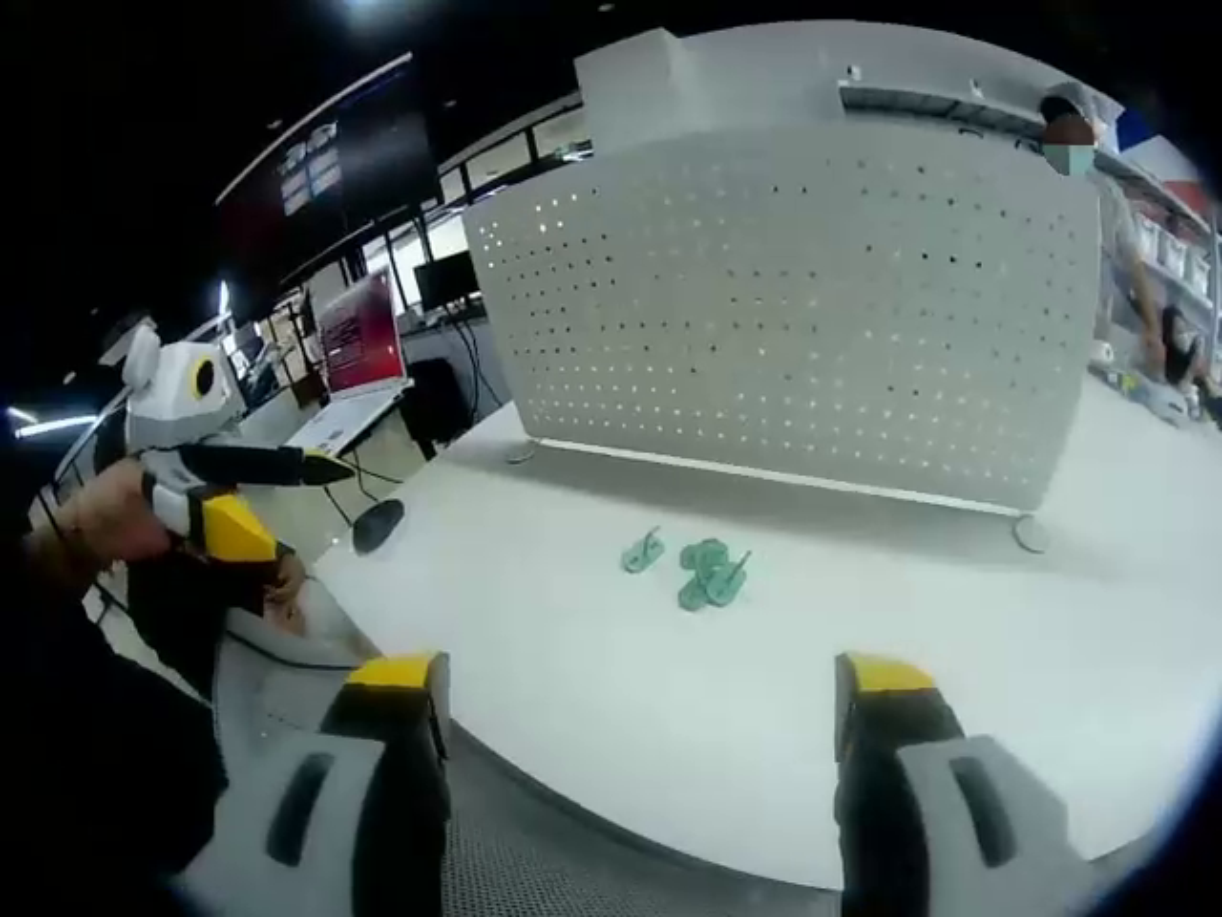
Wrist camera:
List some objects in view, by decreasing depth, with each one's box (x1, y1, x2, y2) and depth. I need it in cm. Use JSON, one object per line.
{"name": "black chair", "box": [399, 359, 472, 460], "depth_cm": 253.7}
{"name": "black computer monitor", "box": [414, 252, 479, 313], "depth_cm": 248.3}
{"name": "green leaf-shaped object", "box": [621, 527, 664, 573], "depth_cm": 38.3}
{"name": "green leaf-shaped object", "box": [705, 552, 750, 608], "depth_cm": 33.4}
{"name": "green leaf-shaped object", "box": [678, 577, 708, 611], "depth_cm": 33.3}
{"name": "white perforated board", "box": [464, 124, 1098, 508], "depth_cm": 27.2}

